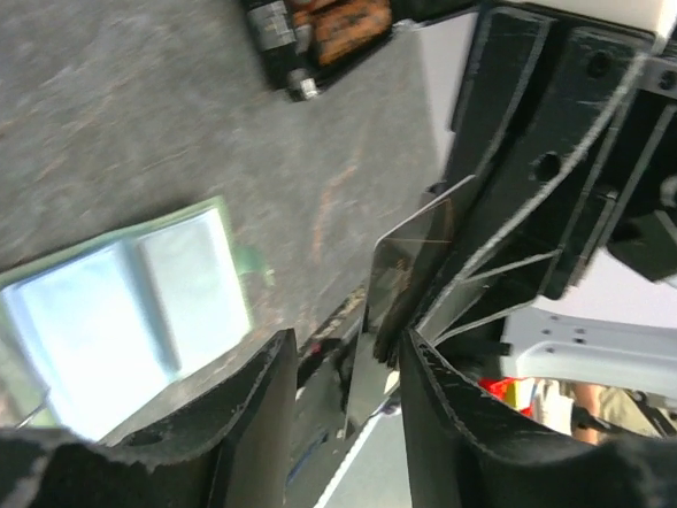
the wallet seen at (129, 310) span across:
135 millimetres
